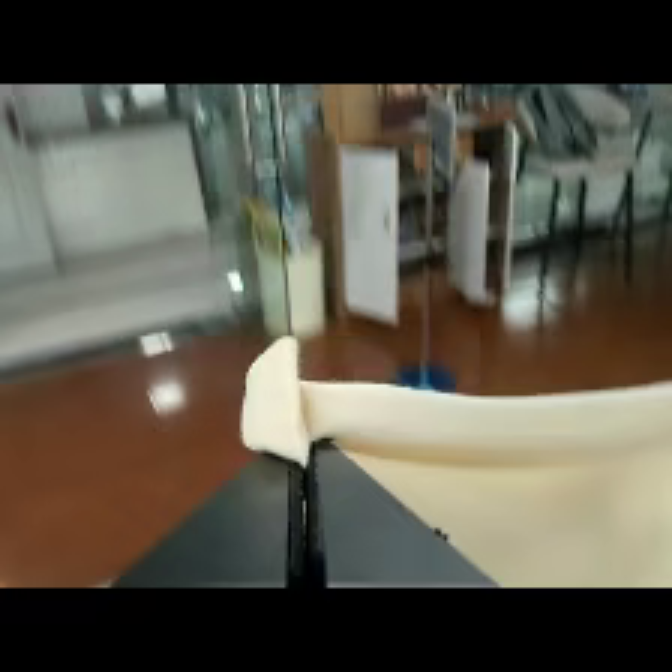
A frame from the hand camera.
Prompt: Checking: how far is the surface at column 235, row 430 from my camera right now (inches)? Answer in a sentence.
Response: The depth of the surface at column 235, row 430 is 91 in.

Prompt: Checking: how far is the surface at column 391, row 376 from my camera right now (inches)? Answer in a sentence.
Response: The depth of the surface at column 391, row 376 is 103 in.

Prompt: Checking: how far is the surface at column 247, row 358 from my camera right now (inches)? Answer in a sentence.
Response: The depth of the surface at column 247, row 358 is 110 in.

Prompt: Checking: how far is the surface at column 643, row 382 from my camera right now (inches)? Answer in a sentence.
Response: The depth of the surface at column 643, row 382 is 98 in.

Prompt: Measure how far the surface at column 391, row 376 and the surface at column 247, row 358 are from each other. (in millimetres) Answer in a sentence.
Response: The estimated distance from the surface at column 247, row 358 to the surface at column 391, row 376 is 567 mm.

